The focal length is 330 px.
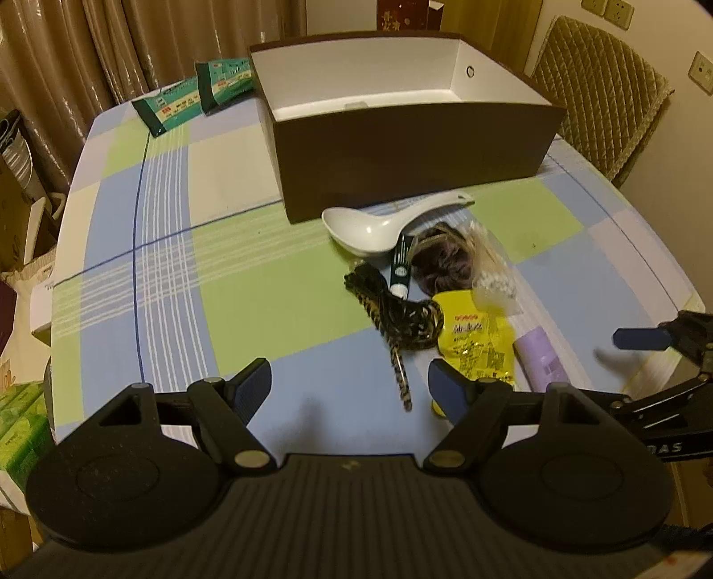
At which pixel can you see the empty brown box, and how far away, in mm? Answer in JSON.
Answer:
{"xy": [401, 147], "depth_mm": 287}

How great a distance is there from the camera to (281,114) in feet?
1.435

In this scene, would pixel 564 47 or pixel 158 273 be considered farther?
pixel 564 47

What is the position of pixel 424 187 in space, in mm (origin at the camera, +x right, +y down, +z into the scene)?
(80, -104, 346)

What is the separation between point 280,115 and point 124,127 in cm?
29.9

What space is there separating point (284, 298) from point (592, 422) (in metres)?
0.250

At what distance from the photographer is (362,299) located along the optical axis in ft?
0.899

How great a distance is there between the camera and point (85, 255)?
11.79 inches

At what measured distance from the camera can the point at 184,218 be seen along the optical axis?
0.330 metres

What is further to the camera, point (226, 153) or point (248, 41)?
point (248, 41)

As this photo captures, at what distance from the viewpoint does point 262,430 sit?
0.220 m

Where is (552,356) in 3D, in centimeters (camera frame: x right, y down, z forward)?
(16.0, 5.8, 22.3)

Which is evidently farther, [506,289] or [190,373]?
[506,289]

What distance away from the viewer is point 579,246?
32.4 cm

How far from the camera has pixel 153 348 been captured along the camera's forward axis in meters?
0.250

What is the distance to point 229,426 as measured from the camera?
0.238 feet

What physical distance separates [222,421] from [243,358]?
0.186m

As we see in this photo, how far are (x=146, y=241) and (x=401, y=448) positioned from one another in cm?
32.1
